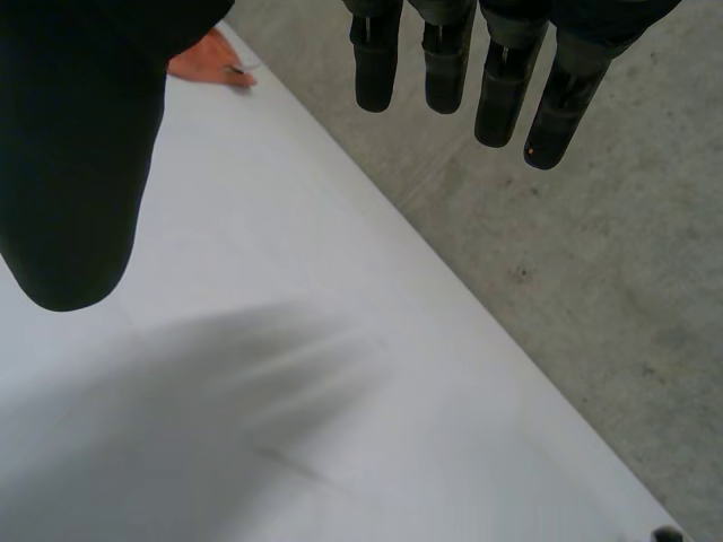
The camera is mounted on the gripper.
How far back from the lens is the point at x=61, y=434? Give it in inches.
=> roughly 6.3 in
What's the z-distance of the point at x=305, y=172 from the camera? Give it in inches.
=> roughly 21.4 in
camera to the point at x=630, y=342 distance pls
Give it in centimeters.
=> roughly 58.8 cm
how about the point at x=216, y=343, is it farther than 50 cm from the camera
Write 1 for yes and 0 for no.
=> 0
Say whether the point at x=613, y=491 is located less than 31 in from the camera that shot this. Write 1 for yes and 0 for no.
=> 1
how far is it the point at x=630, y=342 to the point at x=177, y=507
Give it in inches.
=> roughly 23.7 in
